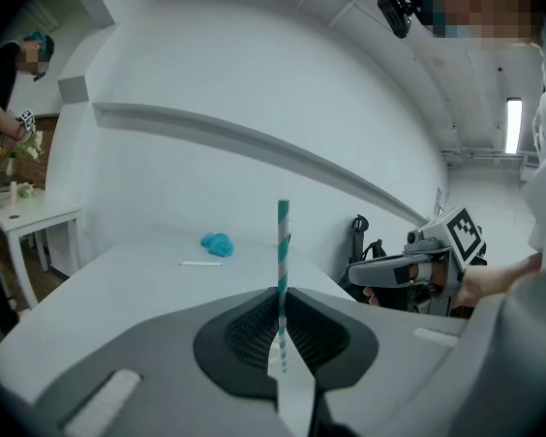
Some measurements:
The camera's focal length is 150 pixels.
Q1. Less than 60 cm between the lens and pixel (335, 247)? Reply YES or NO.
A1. NO

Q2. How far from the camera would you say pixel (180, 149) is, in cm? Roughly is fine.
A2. about 86 cm

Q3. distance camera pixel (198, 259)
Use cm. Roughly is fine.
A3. about 57 cm

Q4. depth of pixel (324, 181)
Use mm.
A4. about 1227 mm

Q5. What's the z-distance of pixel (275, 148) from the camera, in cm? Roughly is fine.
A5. about 105 cm

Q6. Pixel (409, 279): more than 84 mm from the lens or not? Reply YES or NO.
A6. YES

